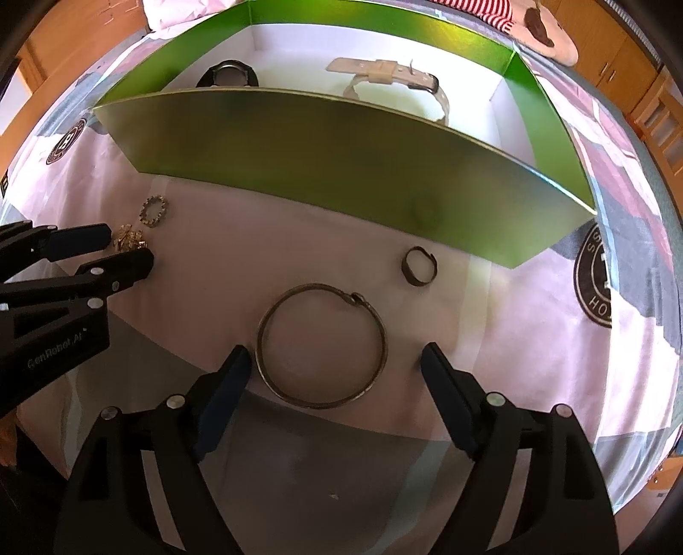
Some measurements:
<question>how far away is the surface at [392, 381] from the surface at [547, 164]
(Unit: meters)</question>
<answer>0.152 meters</answer>
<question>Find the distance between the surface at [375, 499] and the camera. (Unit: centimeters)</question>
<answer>9.4 centimeters</answer>
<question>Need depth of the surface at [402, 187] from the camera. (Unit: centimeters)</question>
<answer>10.7 centimeters</answer>
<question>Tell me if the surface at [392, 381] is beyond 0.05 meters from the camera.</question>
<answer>yes</answer>
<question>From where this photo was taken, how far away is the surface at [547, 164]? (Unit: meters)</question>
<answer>0.107 meters</answer>
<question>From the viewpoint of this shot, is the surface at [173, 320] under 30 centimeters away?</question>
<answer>yes</answer>
